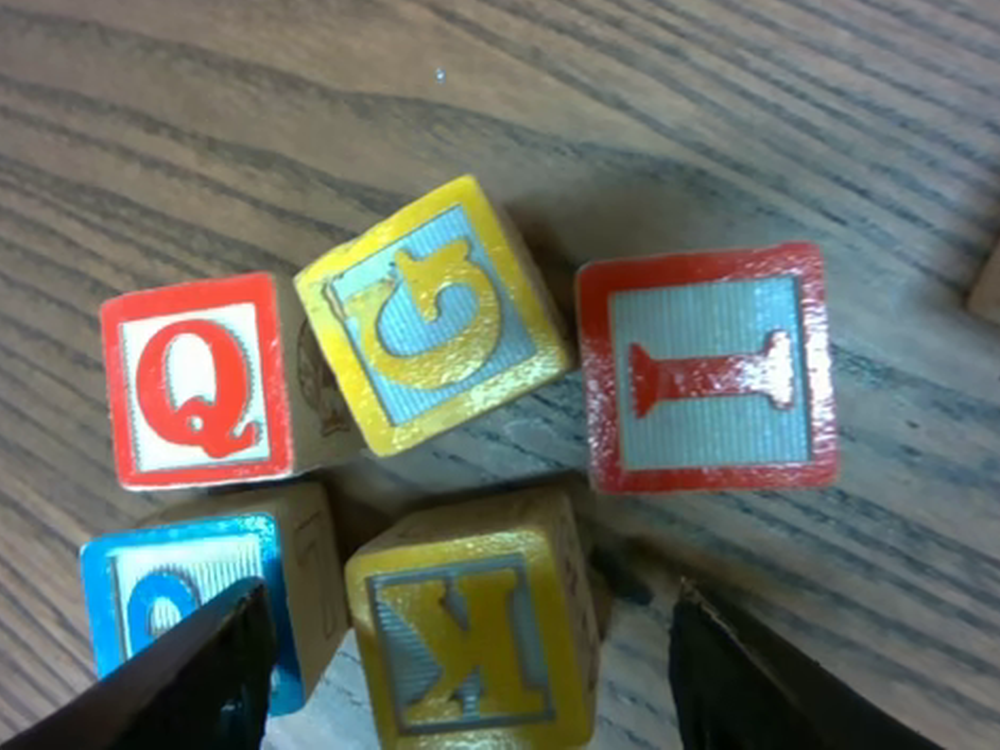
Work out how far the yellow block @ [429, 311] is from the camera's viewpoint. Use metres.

0.091 metres

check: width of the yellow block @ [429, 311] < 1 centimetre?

nope

